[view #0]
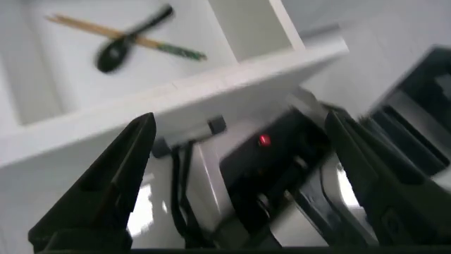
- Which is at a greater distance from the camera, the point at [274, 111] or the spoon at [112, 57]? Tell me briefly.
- the point at [274, 111]
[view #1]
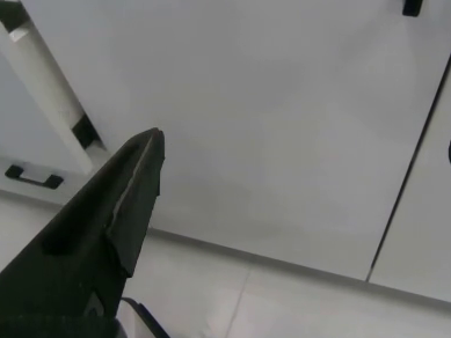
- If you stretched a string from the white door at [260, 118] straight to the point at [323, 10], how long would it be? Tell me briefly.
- Roughly 0.145 metres.
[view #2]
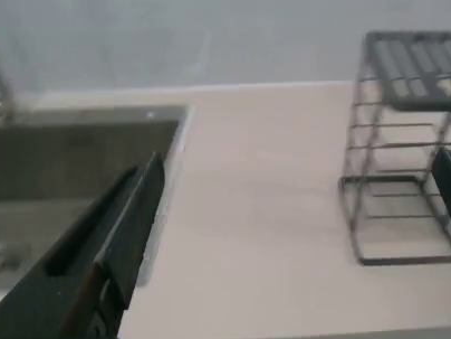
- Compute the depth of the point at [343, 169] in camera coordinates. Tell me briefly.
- About 0.572 metres from the camera.
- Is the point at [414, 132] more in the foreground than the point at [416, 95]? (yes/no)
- no
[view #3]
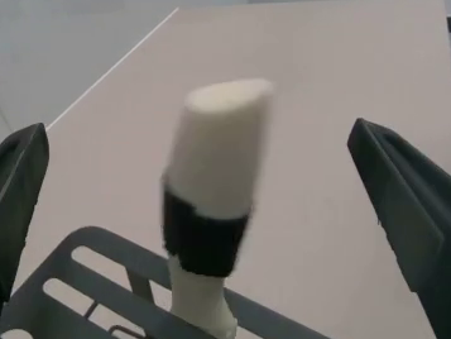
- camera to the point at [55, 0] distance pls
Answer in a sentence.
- That's 0.683 metres.
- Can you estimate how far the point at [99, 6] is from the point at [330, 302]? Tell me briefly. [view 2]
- About 0.712 metres.
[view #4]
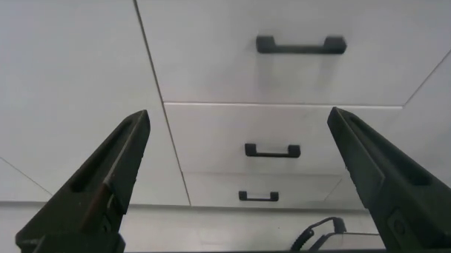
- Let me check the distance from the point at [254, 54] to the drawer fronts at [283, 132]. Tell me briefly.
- approx 0.177 metres
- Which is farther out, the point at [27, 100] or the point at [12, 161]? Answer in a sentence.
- The point at [12, 161], it's more distant.
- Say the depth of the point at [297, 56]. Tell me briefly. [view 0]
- Roughly 0.243 metres.
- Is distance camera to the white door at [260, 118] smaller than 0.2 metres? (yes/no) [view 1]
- no
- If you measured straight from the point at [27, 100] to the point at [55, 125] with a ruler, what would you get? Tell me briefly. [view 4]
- 0.063 metres or so.
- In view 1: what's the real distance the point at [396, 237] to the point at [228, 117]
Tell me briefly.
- 0.272 metres or so.
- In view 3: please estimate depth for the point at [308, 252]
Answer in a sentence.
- That's 0.463 metres.
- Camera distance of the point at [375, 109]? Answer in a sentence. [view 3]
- The camera is 0.674 metres from the point at [375, 109].
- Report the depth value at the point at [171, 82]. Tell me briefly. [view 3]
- Approximately 0.820 metres.
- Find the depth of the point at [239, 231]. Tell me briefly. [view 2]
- About 0.479 metres.
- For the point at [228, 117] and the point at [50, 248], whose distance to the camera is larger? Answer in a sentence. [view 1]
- The point at [228, 117] is the farther one.
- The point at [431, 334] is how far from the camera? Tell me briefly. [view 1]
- 0.615 metres or so.
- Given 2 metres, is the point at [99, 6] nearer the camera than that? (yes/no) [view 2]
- yes
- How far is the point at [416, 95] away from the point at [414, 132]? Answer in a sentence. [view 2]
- That's roughly 0.441 metres.
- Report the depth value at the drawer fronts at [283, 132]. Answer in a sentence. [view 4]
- I'd say 0.441 metres.
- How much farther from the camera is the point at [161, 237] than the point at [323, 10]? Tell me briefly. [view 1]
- by 0.531 metres
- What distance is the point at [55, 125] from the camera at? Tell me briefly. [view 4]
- Roughly 0.437 metres.
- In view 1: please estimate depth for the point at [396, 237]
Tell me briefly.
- Looks like 0.479 metres.
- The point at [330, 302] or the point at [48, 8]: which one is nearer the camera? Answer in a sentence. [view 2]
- The point at [330, 302] is closest.
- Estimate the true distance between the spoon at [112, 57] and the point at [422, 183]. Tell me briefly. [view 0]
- Roughly 0.382 metres in a straight line.
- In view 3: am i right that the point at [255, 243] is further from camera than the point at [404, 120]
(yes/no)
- no
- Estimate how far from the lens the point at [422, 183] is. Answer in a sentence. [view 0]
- The camera is 0.080 metres from the point at [422, 183].
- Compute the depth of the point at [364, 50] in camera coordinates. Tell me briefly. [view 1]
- Roughly 0.298 metres.
